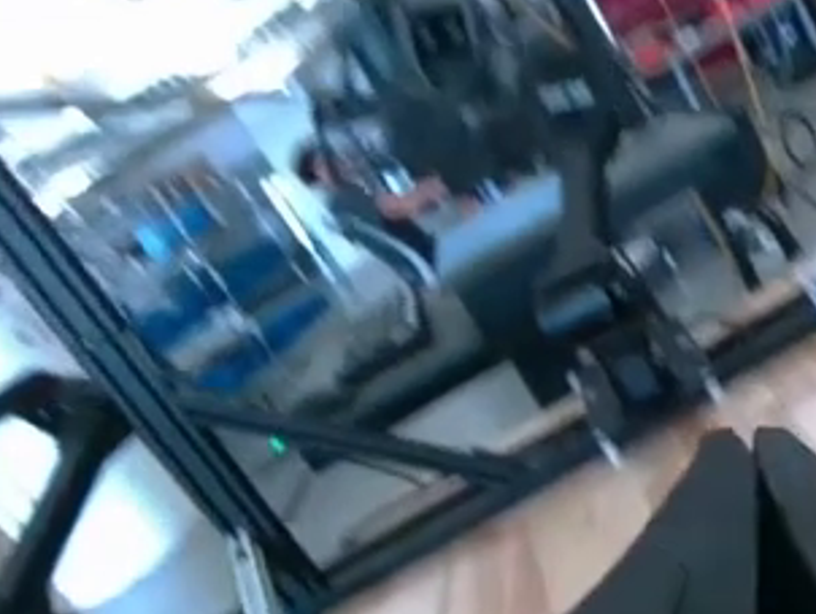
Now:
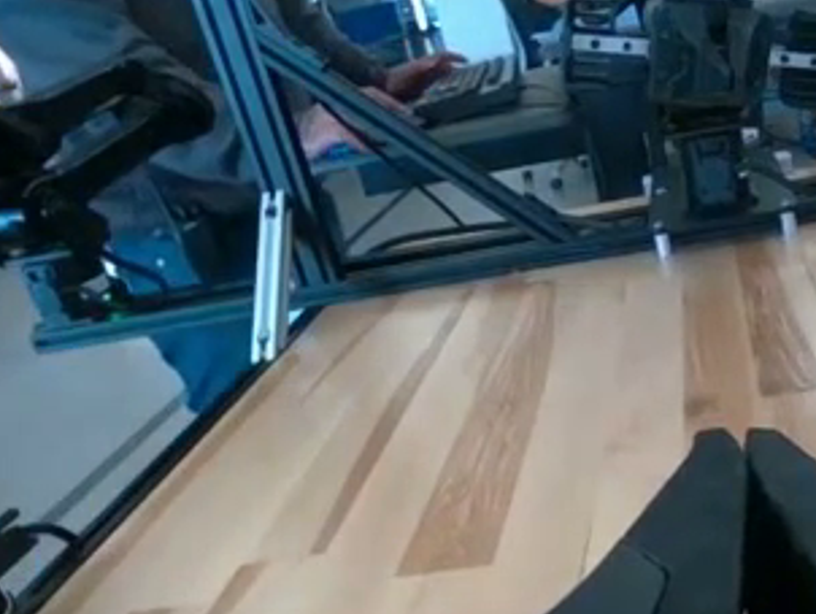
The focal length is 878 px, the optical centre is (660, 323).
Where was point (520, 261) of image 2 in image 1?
[484, 511]
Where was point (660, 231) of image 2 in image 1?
[603, 437]
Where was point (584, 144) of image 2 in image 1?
[501, 351]
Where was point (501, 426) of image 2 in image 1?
out of view
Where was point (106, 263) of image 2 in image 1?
out of view
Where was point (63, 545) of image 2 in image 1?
out of view
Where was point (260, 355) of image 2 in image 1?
out of view
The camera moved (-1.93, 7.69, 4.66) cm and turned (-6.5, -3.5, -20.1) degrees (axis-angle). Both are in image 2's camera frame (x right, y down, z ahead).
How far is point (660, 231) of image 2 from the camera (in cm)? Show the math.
Same point in image 1: (603, 437)
Lens distortion: small
With the camera's turn undone = (603, 437) rotated by (6.5, 3.5, 20.1) degrees = (638, 322)
Disparity in y = 322 - 231 = 91 px
Pixels from centre = 322 - 323 = -1 px
Depth = (focal length * move down - pixels from centre * move ahead) / disparity = (878 * 7.69 - (-1) * 4.66) / 91 = (6751.82 - (-4.66)) / 91 = 6756.48 / 91 = 74.2 cm
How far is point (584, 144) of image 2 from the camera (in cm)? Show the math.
Same point in image 1: (501, 351)
Lens distortion: small
With the camera's turn undone = (501, 351) rotated by (6.5, 3.5, 20.1) degrees = (571, 206)
Disparity in y = 206 - 144 = 62 px
Pixels from centre = 206 - 323 = -117 px
Depth = (focal length * move down - pixels from centre * move ahead) / disparity = (878 * 7.69 - (-117) * 4.66) / 62 = (6751.82 - (-545.22)) / 62 = 7297.04 / 62 = 117.7 cm
